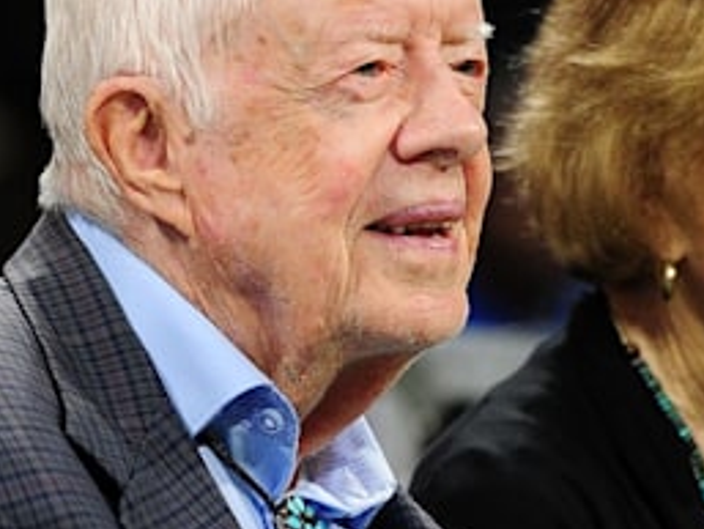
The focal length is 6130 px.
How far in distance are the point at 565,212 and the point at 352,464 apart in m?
1.28

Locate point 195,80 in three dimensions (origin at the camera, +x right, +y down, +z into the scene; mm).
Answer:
(-118, -138, 4628)

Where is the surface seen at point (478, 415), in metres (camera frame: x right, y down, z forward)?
(0.13, 0.15, 6.17)

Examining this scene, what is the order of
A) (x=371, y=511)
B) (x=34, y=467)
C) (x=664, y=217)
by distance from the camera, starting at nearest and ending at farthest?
(x=34, y=467), (x=371, y=511), (x=664, y=217)

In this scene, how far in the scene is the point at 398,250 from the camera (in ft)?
15.7

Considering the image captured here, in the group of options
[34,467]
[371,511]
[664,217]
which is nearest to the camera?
[34,467]

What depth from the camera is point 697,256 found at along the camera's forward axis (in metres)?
6.34

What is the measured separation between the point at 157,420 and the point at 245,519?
0.58ft

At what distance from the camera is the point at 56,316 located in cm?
461

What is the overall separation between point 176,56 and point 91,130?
3.7 inches

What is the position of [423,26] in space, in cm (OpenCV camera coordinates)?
(6, -19, 481)

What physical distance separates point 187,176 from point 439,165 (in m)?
0.28

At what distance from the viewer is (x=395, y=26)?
476 centimetres

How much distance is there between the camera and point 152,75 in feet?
15.2

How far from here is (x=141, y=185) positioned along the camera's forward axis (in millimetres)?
4668

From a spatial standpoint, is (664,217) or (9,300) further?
(664,217)

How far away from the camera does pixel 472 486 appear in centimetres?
592

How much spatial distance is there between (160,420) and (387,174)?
0.35m

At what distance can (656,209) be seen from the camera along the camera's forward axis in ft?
20.8

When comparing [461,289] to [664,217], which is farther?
[664,217]

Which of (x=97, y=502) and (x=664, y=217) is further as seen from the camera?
(x=664, y=217)

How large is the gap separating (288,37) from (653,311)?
5.88 ft

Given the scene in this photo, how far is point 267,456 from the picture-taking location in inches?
185
